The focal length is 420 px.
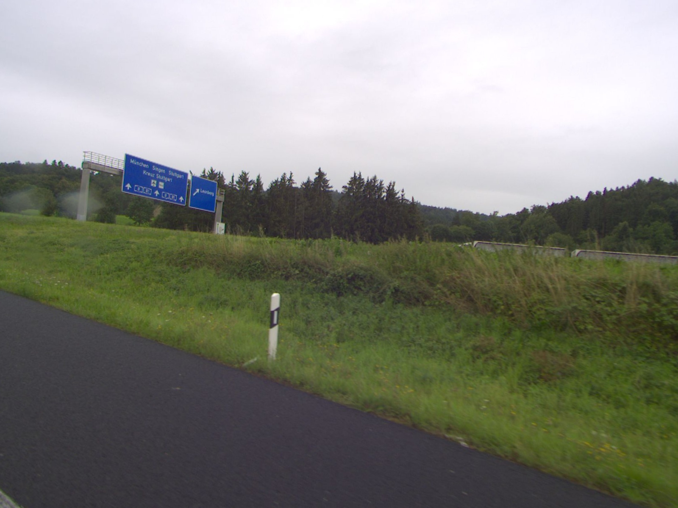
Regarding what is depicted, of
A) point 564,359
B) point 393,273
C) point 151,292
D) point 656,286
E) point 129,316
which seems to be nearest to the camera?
point 564,359

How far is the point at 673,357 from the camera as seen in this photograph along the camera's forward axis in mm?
6888

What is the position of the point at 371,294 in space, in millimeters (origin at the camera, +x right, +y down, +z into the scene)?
(772, 929, 9896)

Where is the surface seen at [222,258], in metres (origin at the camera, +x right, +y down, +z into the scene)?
(-3.57, 0.13, 12.79)

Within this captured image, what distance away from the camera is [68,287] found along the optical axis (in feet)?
34.2

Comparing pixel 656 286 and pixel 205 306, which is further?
pixel 205 306

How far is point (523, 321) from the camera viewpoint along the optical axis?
8215 mm

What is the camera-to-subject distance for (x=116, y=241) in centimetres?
1739

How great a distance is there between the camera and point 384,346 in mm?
7793

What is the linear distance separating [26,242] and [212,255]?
458 inches

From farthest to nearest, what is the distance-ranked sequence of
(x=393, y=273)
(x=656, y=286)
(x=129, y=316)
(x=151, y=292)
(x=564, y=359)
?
(x=151, y=292) > (x=393, y=273) > (x=656, y=286) > (x=129, y=316) > (x=564, y=359)

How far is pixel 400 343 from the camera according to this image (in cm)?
801

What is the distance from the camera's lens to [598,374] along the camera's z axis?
21.5ft

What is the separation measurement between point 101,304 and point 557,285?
9229 millimetres

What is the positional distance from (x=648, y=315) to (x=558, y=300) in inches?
55.6

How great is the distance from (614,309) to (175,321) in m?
8.01

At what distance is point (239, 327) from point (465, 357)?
13.8ft

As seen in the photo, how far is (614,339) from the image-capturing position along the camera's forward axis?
7.41 m

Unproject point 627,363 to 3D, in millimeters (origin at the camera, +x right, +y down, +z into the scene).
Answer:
(4588, 1677, 6702)

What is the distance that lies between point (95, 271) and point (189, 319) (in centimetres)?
745

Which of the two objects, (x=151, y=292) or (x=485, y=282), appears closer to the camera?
(x=485, y=282)

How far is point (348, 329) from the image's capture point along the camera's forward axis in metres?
8.87

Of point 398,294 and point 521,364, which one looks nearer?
point 521,364
